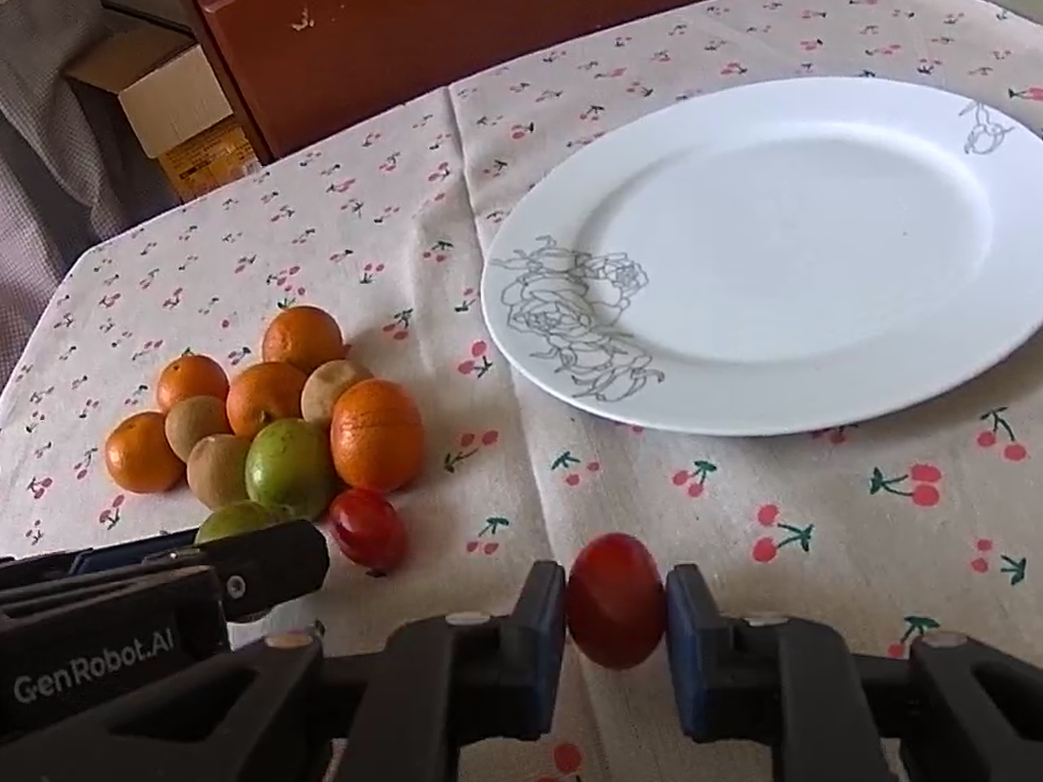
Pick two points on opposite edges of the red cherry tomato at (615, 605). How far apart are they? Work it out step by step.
Physical size ≈ 2.4 cm
Edges: (612, 534), (619, 670)
Apparent size = √((619 - 612)² + (670 - 534)²) = 136 px
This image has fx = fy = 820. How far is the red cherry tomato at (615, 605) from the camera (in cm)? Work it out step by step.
Distance = focal length · physical size / apparent size = 820 · 2.4 / 136 = 14.5 cm
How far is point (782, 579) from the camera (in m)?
0.179
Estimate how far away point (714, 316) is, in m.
0.248
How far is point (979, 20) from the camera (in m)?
0.365
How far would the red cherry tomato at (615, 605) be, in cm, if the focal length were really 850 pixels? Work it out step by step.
Distance = focal length · physical size / apparent size = 850 · 2.4 / 136 = 15.0 cm
